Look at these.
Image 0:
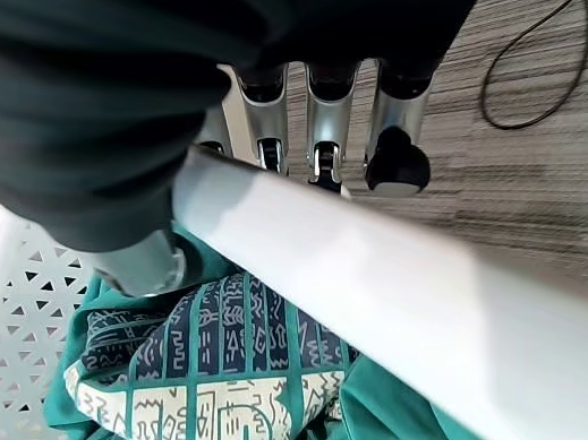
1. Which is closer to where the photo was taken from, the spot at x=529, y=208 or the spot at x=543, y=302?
spot at x=543, y=302
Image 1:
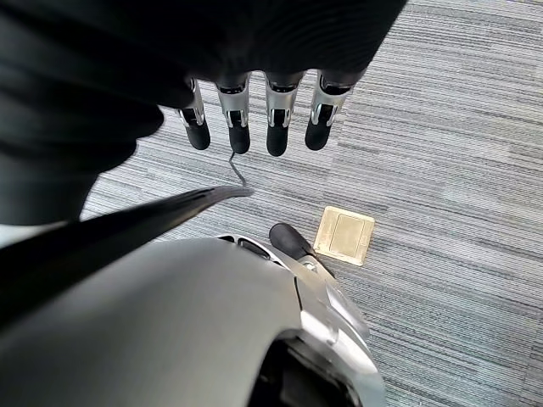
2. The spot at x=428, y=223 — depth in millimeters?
558
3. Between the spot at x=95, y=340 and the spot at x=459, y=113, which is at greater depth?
spot at x=459, y=113
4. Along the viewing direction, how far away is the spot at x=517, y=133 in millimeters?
545
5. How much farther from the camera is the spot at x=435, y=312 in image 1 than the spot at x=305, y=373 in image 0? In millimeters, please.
410
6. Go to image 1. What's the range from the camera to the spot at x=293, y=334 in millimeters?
123
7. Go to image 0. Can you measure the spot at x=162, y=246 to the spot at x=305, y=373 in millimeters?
83
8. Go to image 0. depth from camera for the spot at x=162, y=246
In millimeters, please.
83
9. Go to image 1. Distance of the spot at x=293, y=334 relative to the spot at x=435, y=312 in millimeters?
561
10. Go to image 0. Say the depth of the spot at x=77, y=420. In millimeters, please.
201
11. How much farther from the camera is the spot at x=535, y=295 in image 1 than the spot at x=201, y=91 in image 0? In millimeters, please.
454
